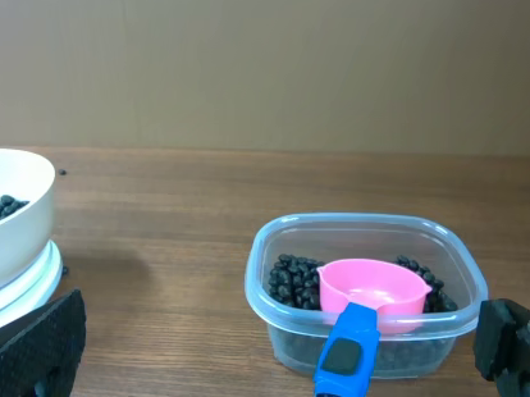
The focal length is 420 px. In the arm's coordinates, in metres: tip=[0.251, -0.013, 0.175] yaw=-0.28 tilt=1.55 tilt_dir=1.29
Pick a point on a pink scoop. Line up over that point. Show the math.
Pink scoop: pixel (375, 283)
Going straight down, the gripper lands: below the image
Gap right in the image ≈ 0.066 m
Gap up in the image ≈ 0.162 m
Image right, in the arm's axes = (cos(yaw), sin(yaw)) = (cos(-0.28), sin(-0.28)) = (0.961, -0.276)
Image up, in the arm's axes = (-sin(yaw), cos(yaw)) = (0.276, 0.961)
Move = gap right × image right + gap up × image up = 0.066 × (0.961, -0.276) + 0.162 × (0.276, 0.961) = (0.108, 0.137) m
Target = tip + move = (0.251, -0.013) + (0.108, 0.137) = (0.359, 0.124) m
Length of the move = √(0.108² + 0.137²) = 0.174 m
Lined up before the move (within 0.02 m)? 0.174 ≥ 0.02, so no
